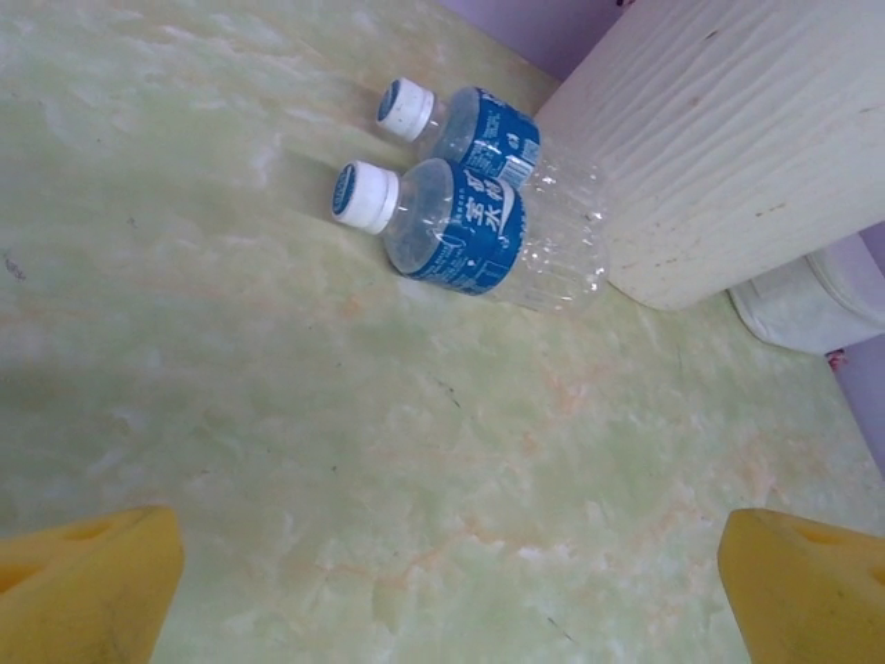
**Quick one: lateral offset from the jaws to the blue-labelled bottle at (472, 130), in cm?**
right: 1.1

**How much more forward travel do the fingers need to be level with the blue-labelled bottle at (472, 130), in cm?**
24.9

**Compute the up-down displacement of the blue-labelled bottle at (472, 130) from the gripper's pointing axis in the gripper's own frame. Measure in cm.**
up: 2.3

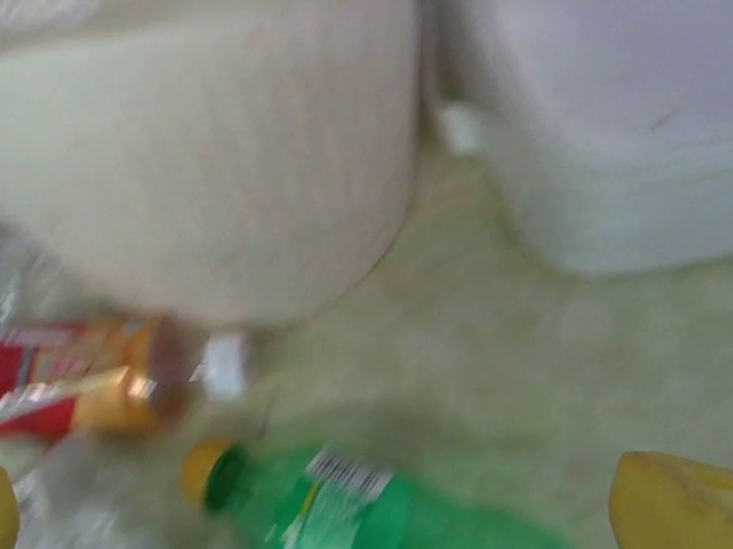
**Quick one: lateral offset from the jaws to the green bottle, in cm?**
right: 1.6

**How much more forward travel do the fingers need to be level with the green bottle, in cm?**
8.4

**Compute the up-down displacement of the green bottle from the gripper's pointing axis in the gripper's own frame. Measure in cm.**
down: 11.0

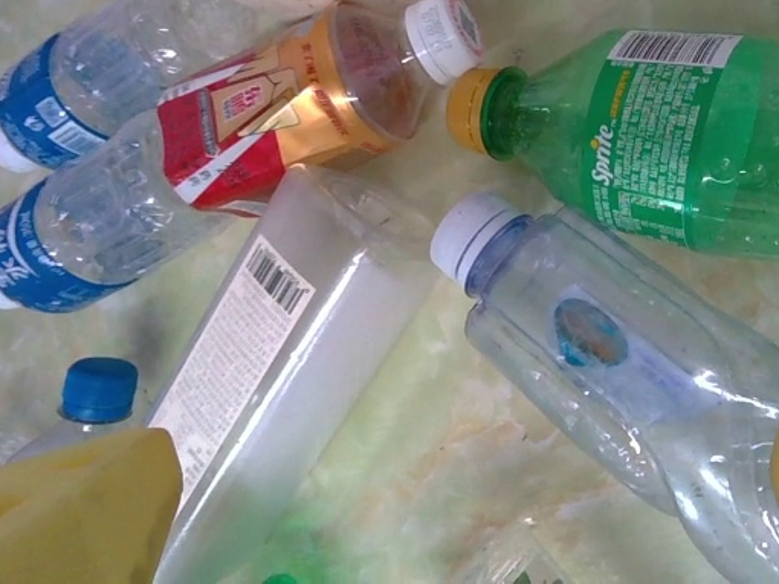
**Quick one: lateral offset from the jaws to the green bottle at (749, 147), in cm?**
right: 6.6

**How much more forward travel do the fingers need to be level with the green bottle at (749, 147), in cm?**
6.4

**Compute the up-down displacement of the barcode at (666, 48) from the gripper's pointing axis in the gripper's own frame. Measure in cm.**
up: 4.7

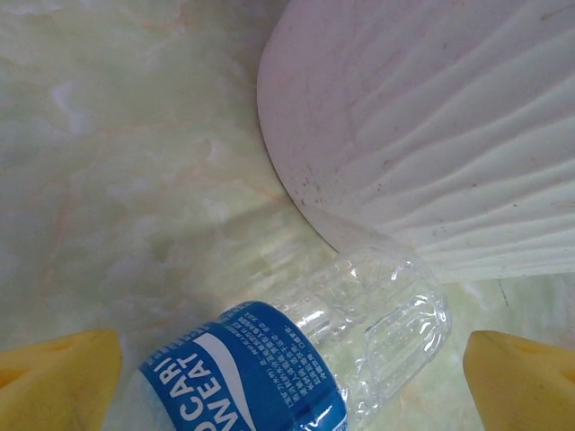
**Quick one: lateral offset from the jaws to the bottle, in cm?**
right: 0.6

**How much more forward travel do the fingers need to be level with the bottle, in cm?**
0.6

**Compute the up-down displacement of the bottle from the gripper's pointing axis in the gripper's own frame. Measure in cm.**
down: 2.0

